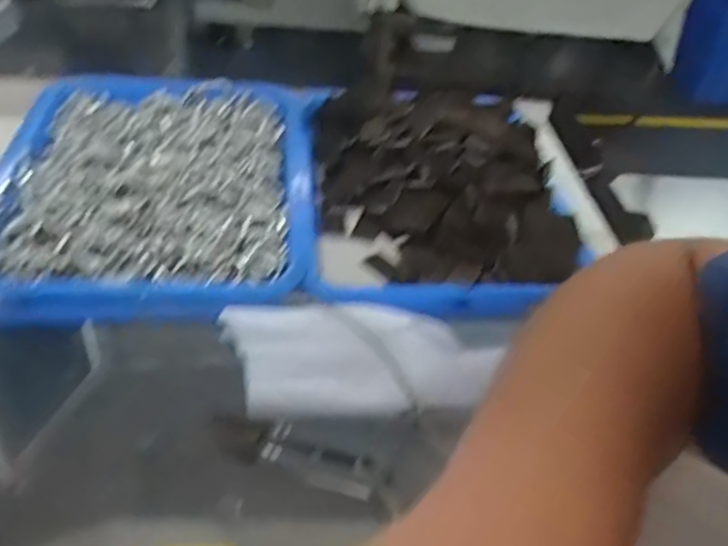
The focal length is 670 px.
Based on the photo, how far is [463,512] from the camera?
0.231m

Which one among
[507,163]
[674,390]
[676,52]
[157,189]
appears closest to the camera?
[674,390]

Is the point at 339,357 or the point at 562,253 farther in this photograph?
the point at 562,253

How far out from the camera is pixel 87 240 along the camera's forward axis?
1.538 ft

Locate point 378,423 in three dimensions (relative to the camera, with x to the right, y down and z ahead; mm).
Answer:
(9, 85, 379)

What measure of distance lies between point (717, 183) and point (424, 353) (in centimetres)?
87.3

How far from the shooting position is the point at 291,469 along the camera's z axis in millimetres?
357

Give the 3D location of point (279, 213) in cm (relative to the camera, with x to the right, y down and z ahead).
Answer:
(-6.3, -4.4, 50.1)

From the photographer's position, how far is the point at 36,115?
566 millimetres

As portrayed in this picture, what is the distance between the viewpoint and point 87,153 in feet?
1.721

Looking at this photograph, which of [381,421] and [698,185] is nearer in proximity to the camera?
[381,421]

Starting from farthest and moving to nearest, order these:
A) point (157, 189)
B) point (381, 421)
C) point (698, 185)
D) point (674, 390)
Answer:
point (698, 185)
point (157, 189)
point (381, 421)
point (674, 390)

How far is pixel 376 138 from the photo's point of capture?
0.572 metres

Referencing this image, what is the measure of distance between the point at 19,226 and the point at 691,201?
970 millimetres

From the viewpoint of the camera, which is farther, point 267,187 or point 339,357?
point 267,187

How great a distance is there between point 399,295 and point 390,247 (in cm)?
8.0

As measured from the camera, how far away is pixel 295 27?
8.329 ft

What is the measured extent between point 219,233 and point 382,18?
215.6cm

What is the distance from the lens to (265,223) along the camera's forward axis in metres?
0.494

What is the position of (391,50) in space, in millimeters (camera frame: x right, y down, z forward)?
(106, -846, 2506)

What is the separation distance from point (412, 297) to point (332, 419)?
0.342ft

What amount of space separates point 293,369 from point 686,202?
879 mm

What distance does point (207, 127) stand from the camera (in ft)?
1.900
